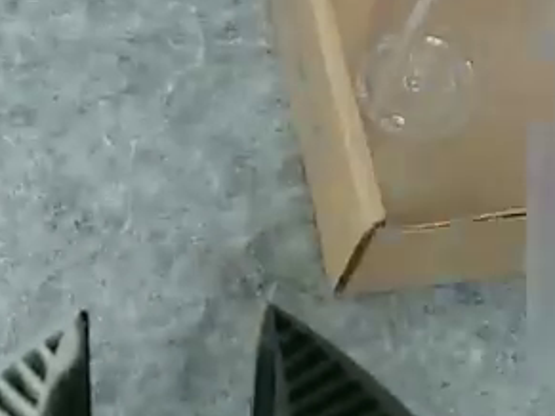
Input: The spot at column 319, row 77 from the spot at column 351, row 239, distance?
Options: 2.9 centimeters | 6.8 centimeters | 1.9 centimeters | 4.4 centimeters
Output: 4.4 centimeters
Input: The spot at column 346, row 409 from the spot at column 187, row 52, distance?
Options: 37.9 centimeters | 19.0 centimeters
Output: 19.0 centimeters
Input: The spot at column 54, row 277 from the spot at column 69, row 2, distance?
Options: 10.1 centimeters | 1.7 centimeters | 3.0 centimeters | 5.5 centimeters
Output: 10.1 centimeters
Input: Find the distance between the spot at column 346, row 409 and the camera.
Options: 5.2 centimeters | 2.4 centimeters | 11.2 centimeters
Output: 11.2 centimeters
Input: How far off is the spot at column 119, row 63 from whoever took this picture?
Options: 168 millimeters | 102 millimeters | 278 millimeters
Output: 278 millimeters
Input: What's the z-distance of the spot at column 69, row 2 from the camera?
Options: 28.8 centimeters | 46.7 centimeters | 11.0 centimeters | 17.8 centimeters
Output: 28.8 centimeters
